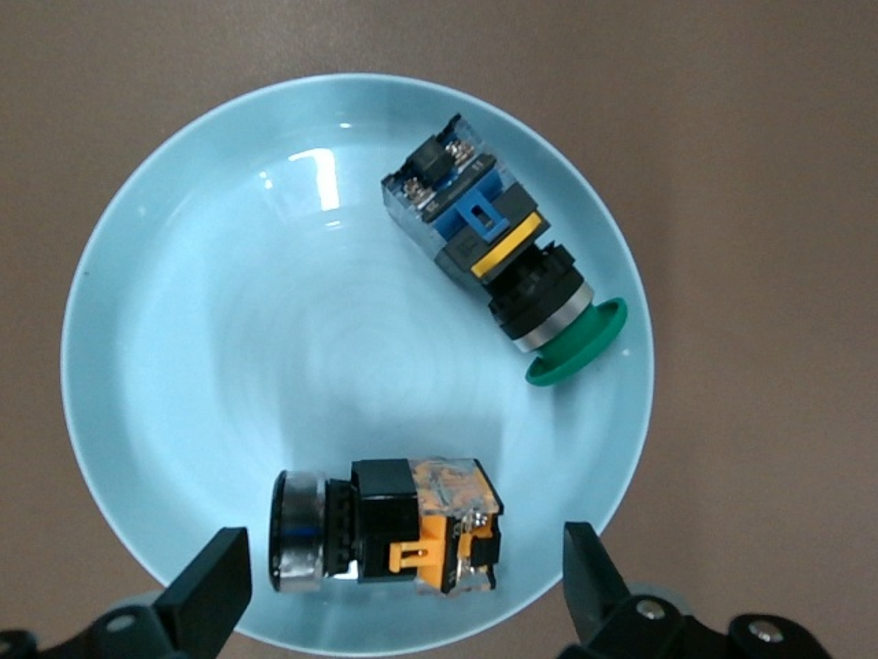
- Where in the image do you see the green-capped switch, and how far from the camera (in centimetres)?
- [501, 261], 14.8cm
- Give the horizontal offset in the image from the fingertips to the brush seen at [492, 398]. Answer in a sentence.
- I don't see a brush.
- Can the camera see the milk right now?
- No
